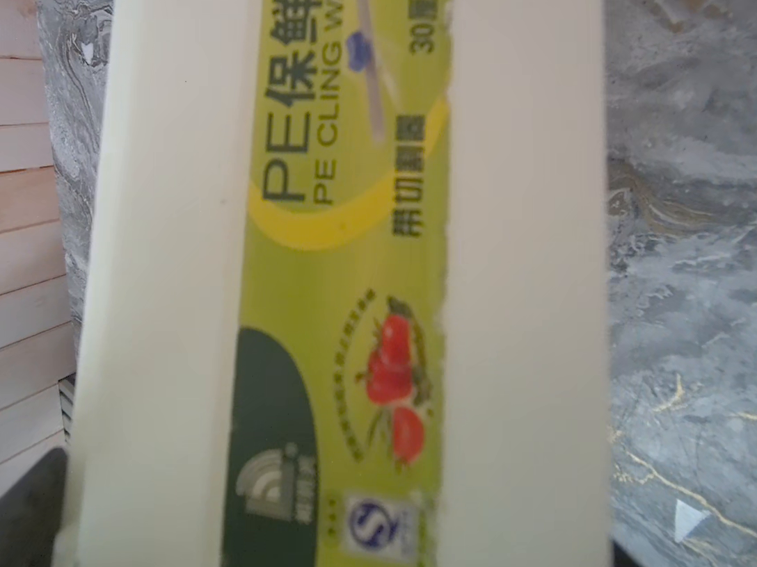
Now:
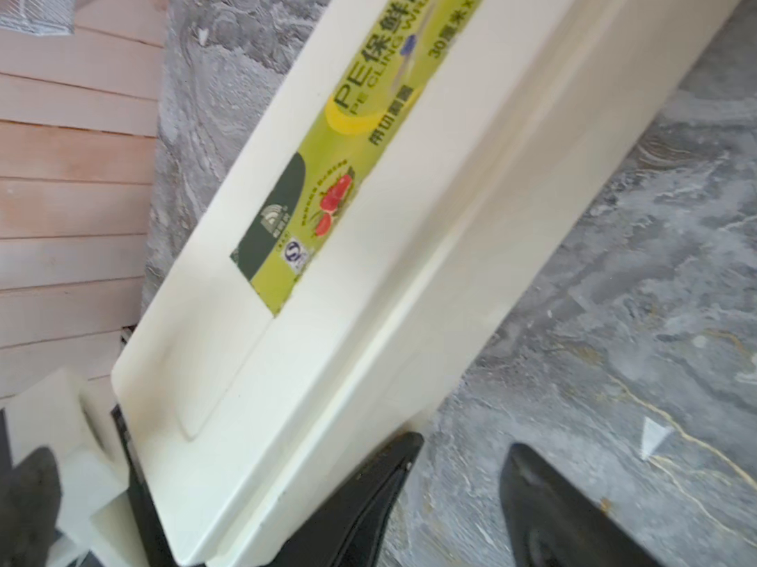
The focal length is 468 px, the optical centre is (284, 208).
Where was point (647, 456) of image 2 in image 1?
[681, 539]
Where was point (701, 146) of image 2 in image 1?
[727, 208]
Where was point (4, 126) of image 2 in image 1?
out of view
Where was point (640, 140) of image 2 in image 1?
[651, 198]
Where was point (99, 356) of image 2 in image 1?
[39, 418]
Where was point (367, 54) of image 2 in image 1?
moved
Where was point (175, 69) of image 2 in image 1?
[61, 92]
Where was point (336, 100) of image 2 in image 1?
moved
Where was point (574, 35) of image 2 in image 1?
moved
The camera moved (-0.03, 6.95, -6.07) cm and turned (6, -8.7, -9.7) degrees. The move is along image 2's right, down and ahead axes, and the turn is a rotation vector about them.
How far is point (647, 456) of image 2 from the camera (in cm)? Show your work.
Same point in image 1: (681, 539)
Lens distortion: small, but non-square pixels can throw off triangulation
Depth ≈ 21.5 cm
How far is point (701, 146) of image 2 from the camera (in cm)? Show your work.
Same point in image 1: (727, 208)
Lens distortion: small
Corrected for the turn = (727, 208) rotated by (-6, 8.7, 9.7) degrees = (882, 358)
Parallax in y = 358 - 146 = 212 px
Pixels from centre = 358 - 208 = 150 px
Depth = (focal length · move down - pixels from centre · move ahead) / parallax = (468 · 6.95 - 150 · (-6.07)) / 212 = (3252.6 - (-910.5)) / 212 = 4163.1 / 212 = 19.6 cm
